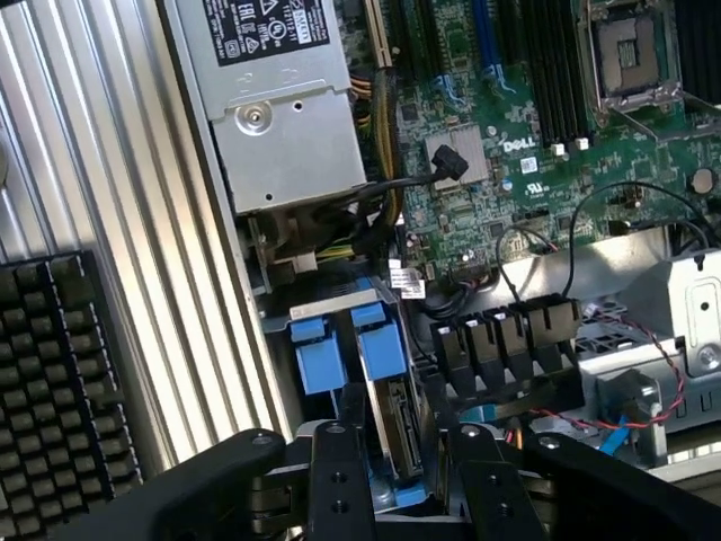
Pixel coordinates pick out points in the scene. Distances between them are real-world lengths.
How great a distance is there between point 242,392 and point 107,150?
0.763 ft

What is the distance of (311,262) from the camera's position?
0.903 feet

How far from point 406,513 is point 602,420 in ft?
0.503

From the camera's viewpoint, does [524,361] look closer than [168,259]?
Yes

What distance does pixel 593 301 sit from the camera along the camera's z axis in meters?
0.393

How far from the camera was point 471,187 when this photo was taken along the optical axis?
356mm

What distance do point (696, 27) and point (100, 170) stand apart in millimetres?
498

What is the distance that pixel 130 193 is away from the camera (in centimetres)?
36.3

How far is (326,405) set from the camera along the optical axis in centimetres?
26.9

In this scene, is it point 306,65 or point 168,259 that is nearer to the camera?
point 306,65

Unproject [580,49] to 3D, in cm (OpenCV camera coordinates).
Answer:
(17.6, -18.1, 35.0)

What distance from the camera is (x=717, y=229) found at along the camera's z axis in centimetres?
38.1

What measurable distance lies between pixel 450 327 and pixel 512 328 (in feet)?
0.137

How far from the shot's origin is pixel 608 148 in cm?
36.7

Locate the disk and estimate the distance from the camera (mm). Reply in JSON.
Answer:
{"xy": [393, 423], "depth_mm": 244}

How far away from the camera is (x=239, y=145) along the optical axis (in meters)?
0.201

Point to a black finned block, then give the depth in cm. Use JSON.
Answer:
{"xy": [58, 373], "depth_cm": 34.2}

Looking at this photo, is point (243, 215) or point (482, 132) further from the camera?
point (482, 132)

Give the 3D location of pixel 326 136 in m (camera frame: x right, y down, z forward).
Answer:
(-0.016, -0.064, 0.204)
